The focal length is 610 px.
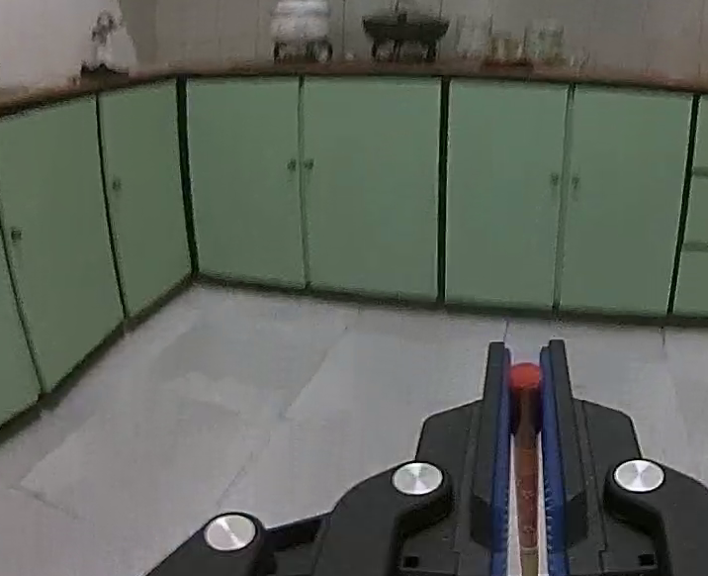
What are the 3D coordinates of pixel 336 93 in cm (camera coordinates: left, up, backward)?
(6.8, 58.5, -179.6)

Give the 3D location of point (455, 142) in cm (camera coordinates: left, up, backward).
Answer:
(-29.2, 42.7, -172.7)

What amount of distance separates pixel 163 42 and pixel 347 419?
6.391ft

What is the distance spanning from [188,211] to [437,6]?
1.19m

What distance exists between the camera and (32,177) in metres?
1.38

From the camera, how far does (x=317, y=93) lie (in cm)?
181.5

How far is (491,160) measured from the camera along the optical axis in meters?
1.71

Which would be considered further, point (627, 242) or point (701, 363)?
point (627, 242)

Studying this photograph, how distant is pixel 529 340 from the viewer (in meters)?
1.77

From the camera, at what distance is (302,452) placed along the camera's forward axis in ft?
4.49

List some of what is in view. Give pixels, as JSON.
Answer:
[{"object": "chopstick", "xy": [526, 510]}]

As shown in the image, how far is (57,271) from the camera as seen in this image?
1.52 m

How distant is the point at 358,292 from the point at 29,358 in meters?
1.10

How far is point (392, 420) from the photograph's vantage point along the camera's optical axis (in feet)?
4.81

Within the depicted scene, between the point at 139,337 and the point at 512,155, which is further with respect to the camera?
the point at 139,337

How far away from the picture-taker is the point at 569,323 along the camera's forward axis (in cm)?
184.3

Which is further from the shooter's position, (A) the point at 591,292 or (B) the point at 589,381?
(A) the point at 591,292

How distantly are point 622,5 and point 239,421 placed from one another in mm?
1853
